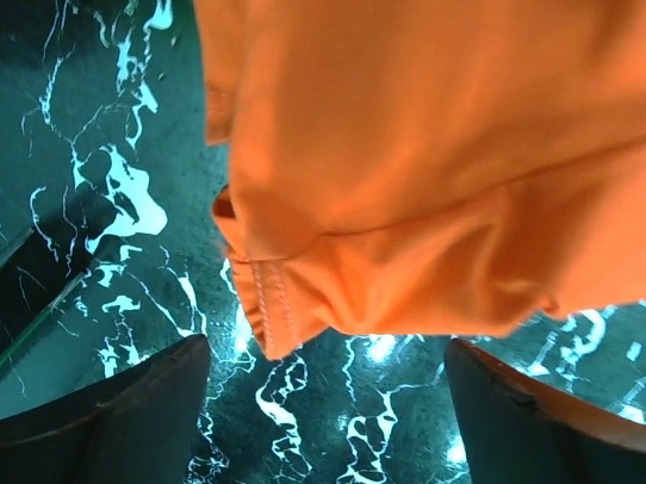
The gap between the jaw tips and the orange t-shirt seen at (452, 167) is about 7.0 cm.
